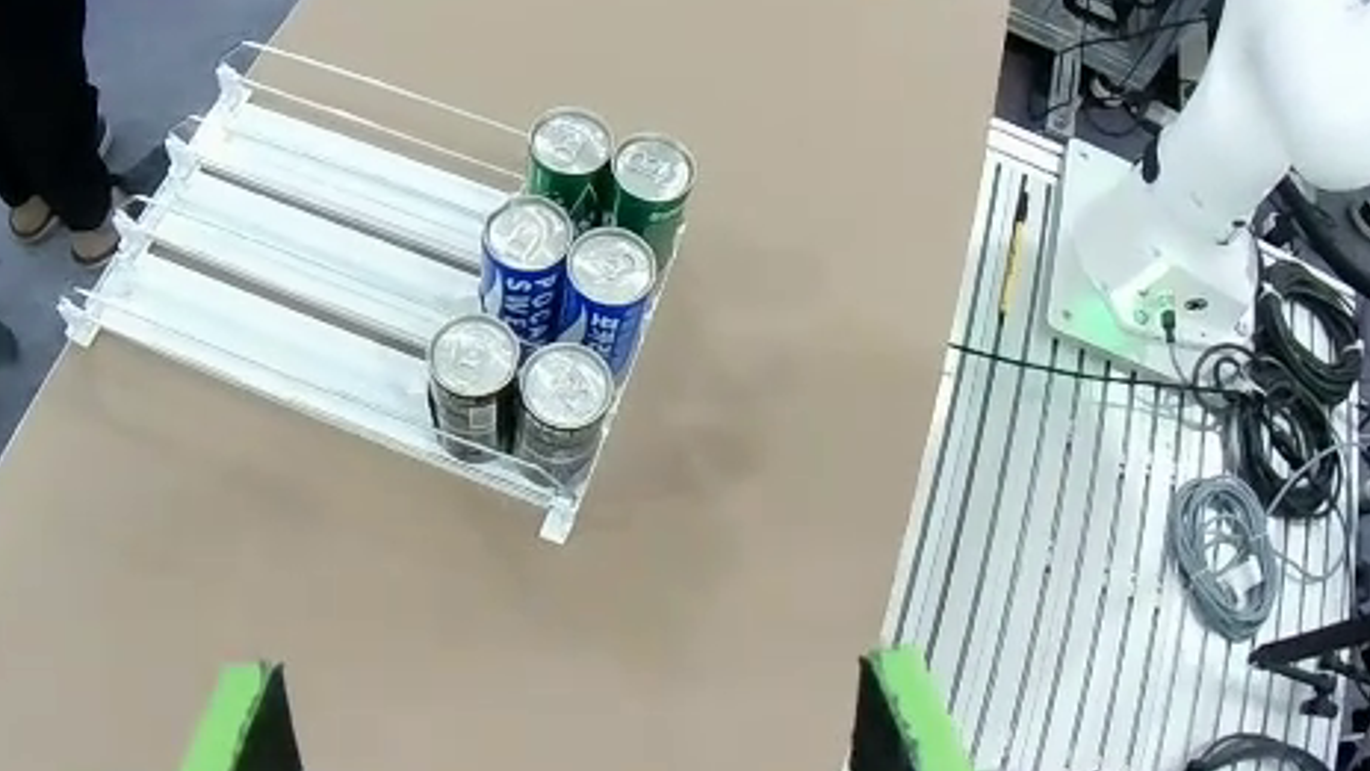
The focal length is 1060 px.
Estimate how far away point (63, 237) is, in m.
1.73
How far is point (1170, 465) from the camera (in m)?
0.90
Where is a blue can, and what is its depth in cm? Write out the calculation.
Pixel: (529, 231)
Edges: (482, 271), (565, 271)
Size in pixels = 565 - 482 = 83 px
Physical size ~ 4.8 cm
Distance from the camera = focal length * physical size / size in pixels = 1060 * 4.8 / 83 = 61.3 cm
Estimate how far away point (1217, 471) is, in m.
0.90
